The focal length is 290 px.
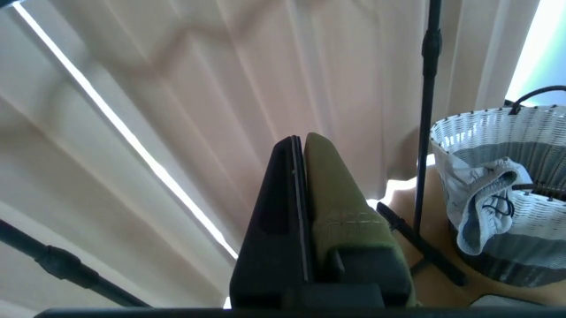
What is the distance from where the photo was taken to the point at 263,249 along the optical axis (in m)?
0.076

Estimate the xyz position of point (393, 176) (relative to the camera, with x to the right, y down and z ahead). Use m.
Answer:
(0.469, 0.076, 1.184)

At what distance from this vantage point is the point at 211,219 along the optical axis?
74.2 cm

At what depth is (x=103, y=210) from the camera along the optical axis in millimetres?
627

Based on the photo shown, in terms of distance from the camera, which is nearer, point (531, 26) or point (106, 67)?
point (106, 67)

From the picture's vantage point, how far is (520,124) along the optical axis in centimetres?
83.4

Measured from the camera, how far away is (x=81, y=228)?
0.588m

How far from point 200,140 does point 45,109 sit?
11.16 inches

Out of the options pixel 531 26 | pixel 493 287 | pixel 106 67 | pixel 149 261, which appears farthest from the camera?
pixel 531 26

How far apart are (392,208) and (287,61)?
82.2 centimetres

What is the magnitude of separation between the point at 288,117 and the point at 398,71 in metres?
0.381

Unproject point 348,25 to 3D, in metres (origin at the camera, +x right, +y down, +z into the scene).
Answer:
(0.163, -0.313, 0.678)

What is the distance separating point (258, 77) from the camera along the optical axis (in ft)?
2.128

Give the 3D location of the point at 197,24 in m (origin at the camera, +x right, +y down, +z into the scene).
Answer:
(-0.139, -0.229, 0.494)

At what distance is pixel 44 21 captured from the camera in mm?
371

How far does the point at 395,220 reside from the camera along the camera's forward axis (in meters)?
1.136

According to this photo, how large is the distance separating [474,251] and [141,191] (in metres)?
0.801

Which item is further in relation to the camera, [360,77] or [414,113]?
[414,113]

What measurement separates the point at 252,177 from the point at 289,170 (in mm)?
672

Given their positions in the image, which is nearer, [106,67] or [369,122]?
[106,67]

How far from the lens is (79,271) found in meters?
0.419

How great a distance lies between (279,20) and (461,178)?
0.563 m

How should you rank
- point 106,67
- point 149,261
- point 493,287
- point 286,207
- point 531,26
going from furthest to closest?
1. point 531,26
2. point 493,287
3. point 149,261
4. point 106,67
5. point 286,207
